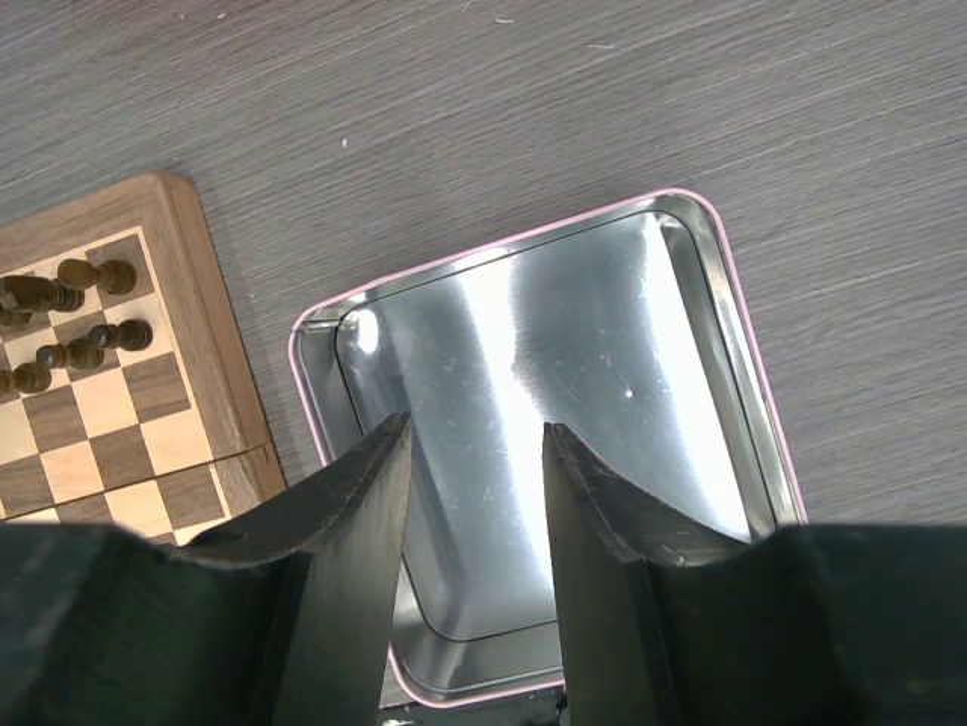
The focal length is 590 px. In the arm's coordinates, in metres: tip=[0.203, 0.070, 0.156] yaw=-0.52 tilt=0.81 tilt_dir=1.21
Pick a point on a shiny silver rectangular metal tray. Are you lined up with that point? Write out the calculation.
Shiny silver rectangular metal tray: at (620, 348)
Going straight down, the gripper lands at: (530, 377)
Gap right in the image ≈ 0.043 m
Gap up in the image ≈ 0.015 m
Image right, in the arm's axes = (cos(yaw), sin(yaw)) = (cos(-0.52), sin(-0.52)) = (0.868, -0.497)
Image up, in the arm's axes = (-sin(yaw), cos(yaw)) = (0.497, 0.868)
Move = gap right × image right + gap up × image up = 0.043 × (0.868, -0.497) + 0.015 × (0.497, 0.868) = (0.045, -0.008) m
Goal = tip + move = (0.203, 0.070) + (0.045, -0.008) = (0.248, 0.062) m
Length of the move = √(0.045² + (-0.008)²) = 0.046 m
Lined up (within 0.02 m)? 0.046 ≥ 0.02, so no
